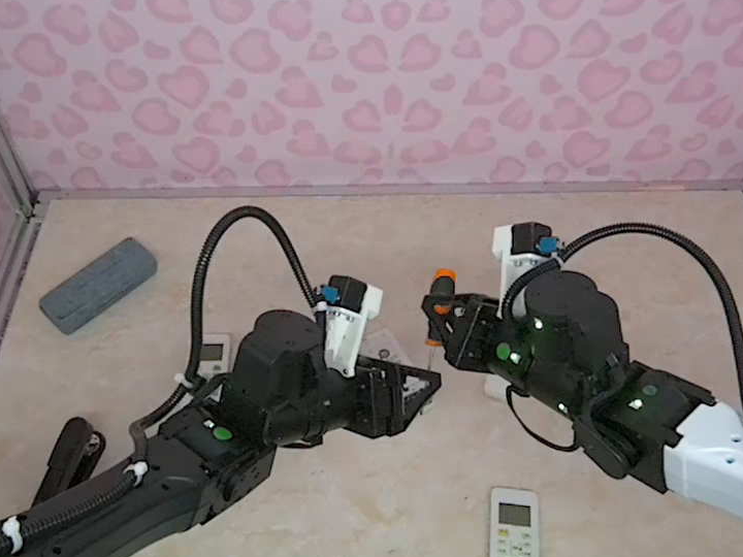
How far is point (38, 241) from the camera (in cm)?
117.7
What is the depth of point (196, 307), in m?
0.640
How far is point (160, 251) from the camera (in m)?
1.154
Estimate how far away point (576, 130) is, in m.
1.192
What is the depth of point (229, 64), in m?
1.088
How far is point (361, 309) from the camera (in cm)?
73.1
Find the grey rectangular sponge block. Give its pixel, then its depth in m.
(84, 294), 1.069 m
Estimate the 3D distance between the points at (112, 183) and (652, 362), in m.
0.862
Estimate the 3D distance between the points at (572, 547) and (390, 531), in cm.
20.5
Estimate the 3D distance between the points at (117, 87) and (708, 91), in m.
0.863
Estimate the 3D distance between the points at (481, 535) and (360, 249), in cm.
45.4
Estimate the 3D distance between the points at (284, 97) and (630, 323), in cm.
58.8
